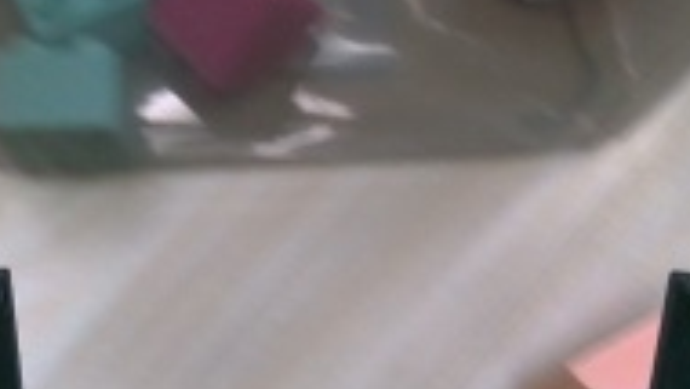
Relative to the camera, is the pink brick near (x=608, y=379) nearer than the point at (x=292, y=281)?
yes
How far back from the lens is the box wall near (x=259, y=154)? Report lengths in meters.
about 0.223 m
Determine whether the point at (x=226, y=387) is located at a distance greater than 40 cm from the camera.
no
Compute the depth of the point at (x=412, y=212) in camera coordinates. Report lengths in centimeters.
about 21.9 cm
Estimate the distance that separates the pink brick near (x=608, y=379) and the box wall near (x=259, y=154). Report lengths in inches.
about 4.3 in
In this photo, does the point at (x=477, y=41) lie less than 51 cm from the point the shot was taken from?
yes
